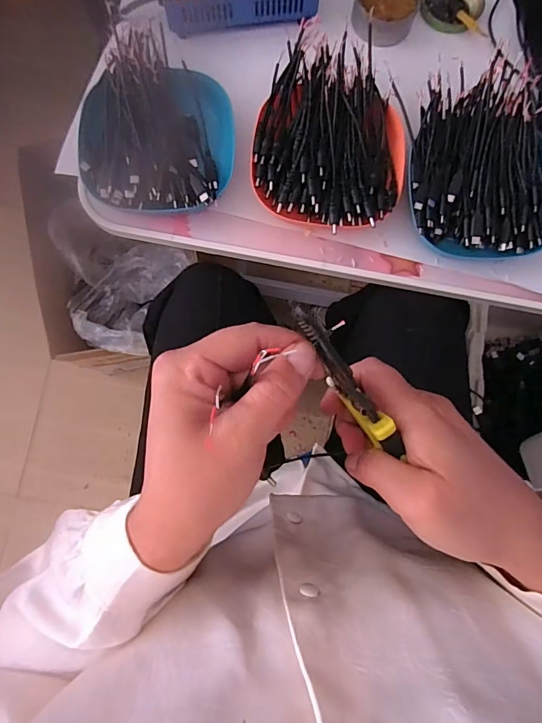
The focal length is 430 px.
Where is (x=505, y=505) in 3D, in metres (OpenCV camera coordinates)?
(0.116, 0.071, 0.210)

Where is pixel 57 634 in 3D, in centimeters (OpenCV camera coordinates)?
(-10.9, 14.0, 22.7)

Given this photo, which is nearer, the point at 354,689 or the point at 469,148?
the point at 354,689

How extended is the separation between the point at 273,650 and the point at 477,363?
0.66m

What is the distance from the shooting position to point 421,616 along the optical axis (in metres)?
0.23

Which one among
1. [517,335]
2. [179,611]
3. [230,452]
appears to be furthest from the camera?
[517,335]

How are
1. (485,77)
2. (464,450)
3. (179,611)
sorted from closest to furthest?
(464,450), (179,611), (485,77)

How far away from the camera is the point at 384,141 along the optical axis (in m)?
0.40

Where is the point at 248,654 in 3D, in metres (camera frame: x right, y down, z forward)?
(-0.011, 0.144, 0.214)

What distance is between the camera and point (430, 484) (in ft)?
0.67

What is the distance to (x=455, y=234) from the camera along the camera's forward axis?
398 millimetres

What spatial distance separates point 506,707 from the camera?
18.8 cm

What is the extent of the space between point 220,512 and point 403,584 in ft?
0.40

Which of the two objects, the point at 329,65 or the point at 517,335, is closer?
the point at 329,65

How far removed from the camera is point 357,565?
0.26 m

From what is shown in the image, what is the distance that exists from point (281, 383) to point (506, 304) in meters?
0.31

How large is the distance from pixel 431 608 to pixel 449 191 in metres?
0.33

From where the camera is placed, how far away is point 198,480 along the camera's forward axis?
19.5 centimetres

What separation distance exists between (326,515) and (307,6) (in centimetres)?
47.3

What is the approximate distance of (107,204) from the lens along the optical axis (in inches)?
15.76

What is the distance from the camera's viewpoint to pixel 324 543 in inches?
11.21

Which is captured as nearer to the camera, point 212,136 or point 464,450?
point 464,450

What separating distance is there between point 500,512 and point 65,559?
0.23 metres
